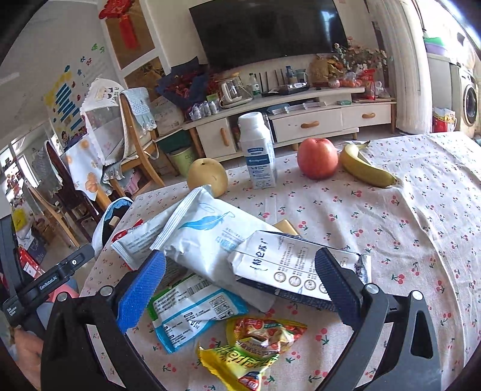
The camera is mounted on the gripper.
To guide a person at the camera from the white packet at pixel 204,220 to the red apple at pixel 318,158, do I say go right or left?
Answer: right
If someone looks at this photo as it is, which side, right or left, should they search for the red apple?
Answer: right
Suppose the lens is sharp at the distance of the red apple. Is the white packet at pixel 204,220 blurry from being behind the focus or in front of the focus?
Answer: in front of the focus
